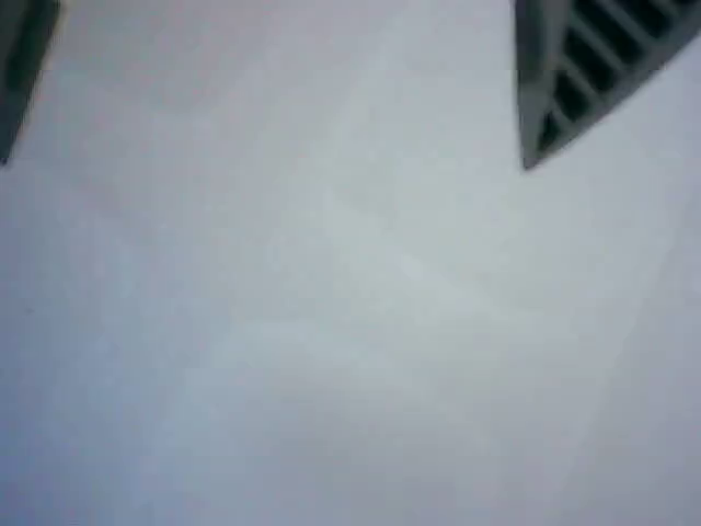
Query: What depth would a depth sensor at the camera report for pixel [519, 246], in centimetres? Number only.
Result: 18.5
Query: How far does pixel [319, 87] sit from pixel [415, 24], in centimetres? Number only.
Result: 4.0
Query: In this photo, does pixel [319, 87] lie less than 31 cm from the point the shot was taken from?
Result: Yes
